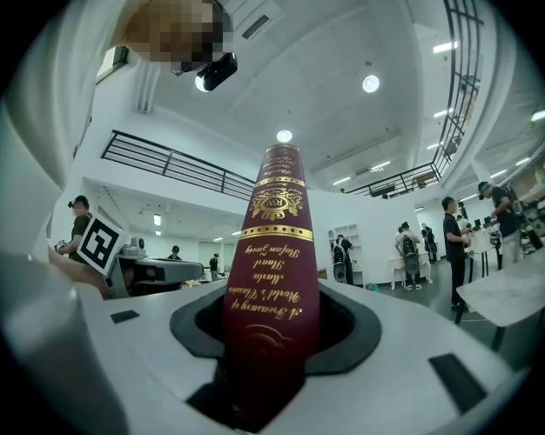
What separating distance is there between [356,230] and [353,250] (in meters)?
0.557

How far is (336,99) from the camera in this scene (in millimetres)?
3280

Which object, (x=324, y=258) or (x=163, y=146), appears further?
(x=324, y=258)

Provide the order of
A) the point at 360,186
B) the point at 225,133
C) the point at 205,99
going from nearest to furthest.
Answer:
the point at 205,99 → the point at 225,133 → the point at 360,186

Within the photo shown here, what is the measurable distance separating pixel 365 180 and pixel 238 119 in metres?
8.088

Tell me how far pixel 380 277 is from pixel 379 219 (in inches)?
63.57

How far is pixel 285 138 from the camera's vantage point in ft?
13.184

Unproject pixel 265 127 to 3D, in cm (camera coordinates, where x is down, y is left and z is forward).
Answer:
(-345.1, 29.8, 440.2)

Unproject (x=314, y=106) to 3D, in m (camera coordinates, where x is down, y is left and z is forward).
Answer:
(-3.937, -1.483, 3.650)

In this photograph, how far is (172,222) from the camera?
13.490 ft

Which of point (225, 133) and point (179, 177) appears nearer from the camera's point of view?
point (179, 177)

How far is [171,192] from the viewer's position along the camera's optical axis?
2349 mm

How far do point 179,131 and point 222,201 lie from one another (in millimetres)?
2677

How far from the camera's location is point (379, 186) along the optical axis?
4.526m

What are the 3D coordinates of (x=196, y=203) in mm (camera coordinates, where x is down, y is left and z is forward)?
(-313, 1704, 2689)

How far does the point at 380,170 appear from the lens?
635.7 cm

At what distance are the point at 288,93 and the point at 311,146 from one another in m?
2.778

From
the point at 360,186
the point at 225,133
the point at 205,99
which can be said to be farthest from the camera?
the point at 360,186

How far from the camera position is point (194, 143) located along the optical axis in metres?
3.341

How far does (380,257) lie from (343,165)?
566.6cm

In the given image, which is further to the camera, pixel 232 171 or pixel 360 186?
pixel 360 186

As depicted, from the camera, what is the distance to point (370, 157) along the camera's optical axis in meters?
5.746

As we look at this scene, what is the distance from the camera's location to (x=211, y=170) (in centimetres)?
341.2
